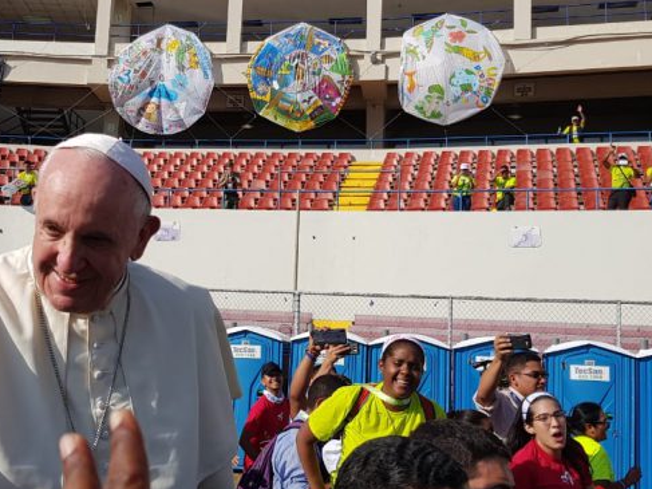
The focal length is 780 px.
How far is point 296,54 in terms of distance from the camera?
62.9 feet

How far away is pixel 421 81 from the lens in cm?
1765

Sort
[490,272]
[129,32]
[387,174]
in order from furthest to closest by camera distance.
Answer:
[129,32] > [387,174] > [490,272]

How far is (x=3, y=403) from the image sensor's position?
5.55 ft

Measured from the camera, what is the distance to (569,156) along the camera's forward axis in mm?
21874

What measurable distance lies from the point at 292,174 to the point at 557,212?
756 cm

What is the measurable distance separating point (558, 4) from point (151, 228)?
1072 inches

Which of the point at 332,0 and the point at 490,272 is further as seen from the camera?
the point at 332,0

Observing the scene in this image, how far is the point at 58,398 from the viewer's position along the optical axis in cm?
181

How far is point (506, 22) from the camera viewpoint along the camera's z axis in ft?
87.8

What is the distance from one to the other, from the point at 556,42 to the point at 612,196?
7.98m

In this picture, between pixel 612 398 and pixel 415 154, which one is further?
pixel 415 154

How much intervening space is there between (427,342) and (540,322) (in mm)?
4198

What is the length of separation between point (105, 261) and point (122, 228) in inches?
3.4

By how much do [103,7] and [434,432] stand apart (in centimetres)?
2426

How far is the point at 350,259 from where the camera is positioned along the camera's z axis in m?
17.3

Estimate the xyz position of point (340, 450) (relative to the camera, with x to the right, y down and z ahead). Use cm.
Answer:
(9, 131, 499)

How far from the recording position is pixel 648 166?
20889 mm

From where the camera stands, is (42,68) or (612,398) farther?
(42,68)

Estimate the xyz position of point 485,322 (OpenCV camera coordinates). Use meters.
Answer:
(2.88, 1.42, 14.75)

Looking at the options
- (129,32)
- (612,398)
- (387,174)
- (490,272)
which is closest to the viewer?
(612,398)

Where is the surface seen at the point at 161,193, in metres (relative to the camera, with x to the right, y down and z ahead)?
(-4.21, -1.30, 19.64)

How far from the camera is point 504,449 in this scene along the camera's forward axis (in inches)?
120
